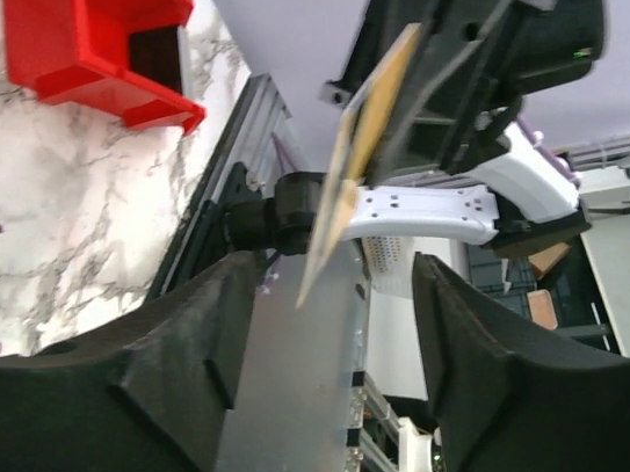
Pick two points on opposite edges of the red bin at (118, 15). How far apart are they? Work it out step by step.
Physical size: about 15.9 cm
Opposite edges: (6, 36), (183, 24)
Size in the image = sqrt((183 - 6)^2 + (36 - 24)^2) = 177 px
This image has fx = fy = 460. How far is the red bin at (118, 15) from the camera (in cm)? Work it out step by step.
Depth = focal length * physical size / size in the image = 460 * 15.9 / 177 = 41.3 cm
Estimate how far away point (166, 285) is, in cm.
45.1
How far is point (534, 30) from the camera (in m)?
0.27
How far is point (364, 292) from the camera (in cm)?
106.7
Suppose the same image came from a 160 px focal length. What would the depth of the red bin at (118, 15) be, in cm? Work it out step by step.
Depth = focal length * physical size / size in the image = 160 * 15.9 / 177 = 14.4 cm
